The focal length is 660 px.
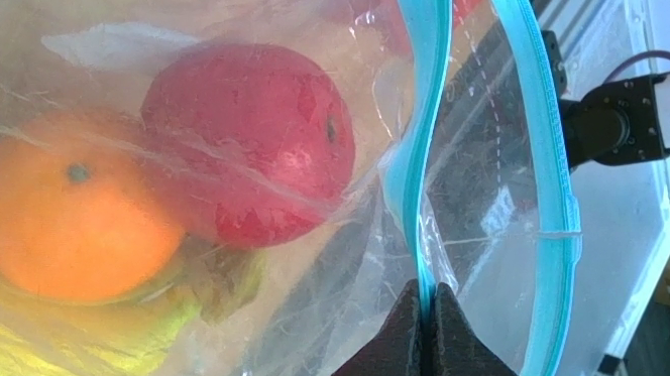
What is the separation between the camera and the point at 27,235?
254 mm

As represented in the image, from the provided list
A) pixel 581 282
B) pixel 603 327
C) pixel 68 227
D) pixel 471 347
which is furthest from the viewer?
pixel 603 327

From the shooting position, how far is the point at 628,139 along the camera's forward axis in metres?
0.460

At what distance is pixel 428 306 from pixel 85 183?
0.173 m

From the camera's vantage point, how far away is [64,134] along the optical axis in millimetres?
268

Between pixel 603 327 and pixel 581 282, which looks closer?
pixel 581 282

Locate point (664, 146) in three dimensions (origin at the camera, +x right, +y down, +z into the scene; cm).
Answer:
(23.9, -3.1, 44.8)

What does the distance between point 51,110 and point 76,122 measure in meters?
0.011

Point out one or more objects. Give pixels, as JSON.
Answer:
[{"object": "zipper", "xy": [411, 25]}]

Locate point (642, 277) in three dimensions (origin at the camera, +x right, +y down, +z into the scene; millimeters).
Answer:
(454, 133, 911)

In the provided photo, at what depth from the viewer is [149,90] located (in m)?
0.281

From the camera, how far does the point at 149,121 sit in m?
0.275

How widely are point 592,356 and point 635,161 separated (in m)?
0.453

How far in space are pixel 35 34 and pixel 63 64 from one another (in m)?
0.016

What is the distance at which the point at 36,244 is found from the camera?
0.254 m

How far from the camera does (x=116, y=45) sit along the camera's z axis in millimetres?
293

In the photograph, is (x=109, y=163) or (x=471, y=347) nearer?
(x=471, y=347)

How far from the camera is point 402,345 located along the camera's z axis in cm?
10.4
